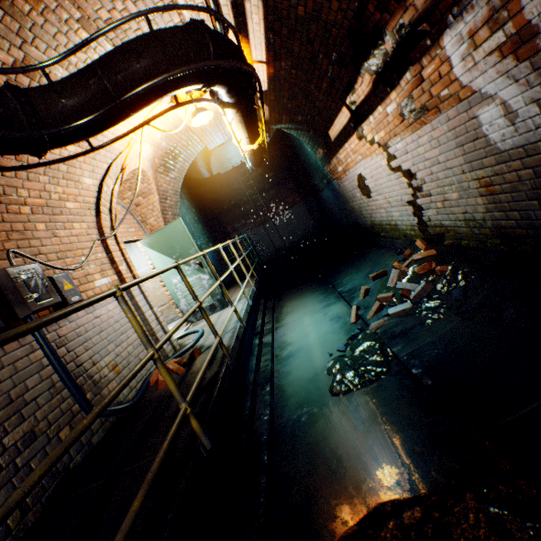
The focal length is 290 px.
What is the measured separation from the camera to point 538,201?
2447 millimetres

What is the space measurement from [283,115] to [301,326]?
190 inches

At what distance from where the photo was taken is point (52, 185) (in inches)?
140

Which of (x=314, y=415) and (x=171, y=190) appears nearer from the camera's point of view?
(x=314, y=415)

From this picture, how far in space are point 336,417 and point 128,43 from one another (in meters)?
3.95

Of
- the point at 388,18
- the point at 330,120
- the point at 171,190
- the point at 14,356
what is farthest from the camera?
the point at 171,190

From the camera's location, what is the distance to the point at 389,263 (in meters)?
5.79

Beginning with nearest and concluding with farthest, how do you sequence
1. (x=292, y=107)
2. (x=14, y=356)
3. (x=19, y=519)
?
(x=19, y=519), (x=14, y=356), (x=292, y=107)

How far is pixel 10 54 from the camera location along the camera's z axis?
2580 millimetres

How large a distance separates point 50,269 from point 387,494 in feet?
12.8

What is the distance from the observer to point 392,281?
4953 mm

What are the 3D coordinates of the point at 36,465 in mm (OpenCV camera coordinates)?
(-1879, 1558, 2358)

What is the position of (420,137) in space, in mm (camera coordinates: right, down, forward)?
(1771, -1583, 3465)

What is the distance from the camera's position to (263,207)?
12.7 m

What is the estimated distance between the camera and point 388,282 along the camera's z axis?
4.98 m

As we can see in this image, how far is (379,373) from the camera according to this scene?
3.42 m

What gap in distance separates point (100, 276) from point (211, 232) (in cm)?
828

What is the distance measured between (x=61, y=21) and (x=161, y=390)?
3.98 metres

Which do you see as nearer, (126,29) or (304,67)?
(126,29)

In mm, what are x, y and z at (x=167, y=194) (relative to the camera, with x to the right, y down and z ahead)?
(-2610, -1921, 7312)

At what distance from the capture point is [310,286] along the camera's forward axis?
28.1 ft

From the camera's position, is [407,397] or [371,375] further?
[371,375]

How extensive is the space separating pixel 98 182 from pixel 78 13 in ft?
7.11
